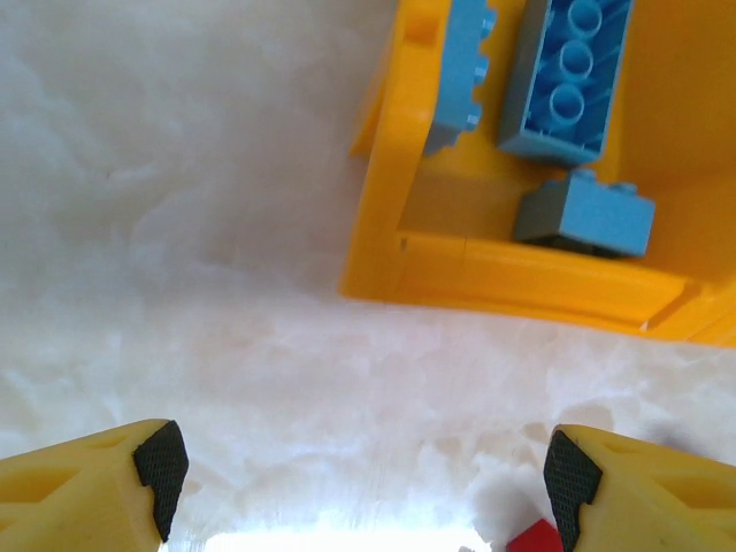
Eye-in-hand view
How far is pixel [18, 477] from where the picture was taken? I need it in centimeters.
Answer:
Looks like 7.0cm.
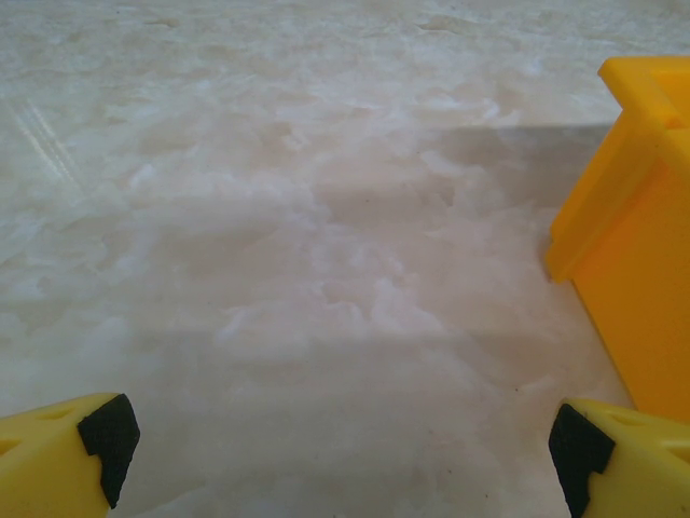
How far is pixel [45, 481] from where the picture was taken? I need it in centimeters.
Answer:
Looks like 6.8cm.
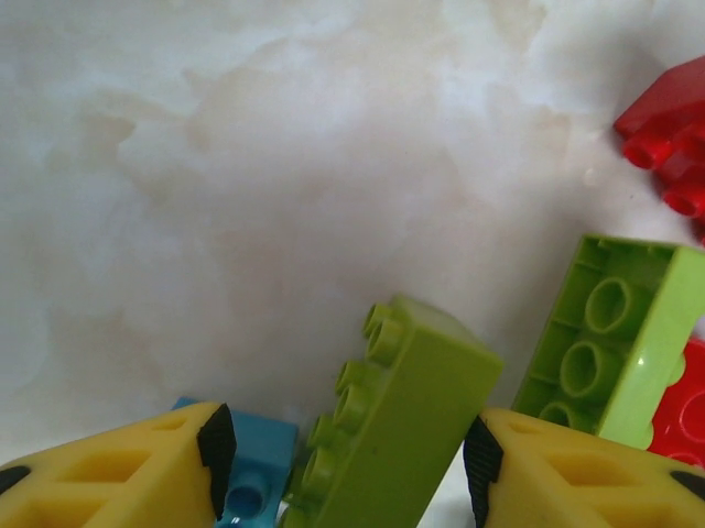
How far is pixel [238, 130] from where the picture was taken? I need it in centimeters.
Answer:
Looks like 10.4cm.
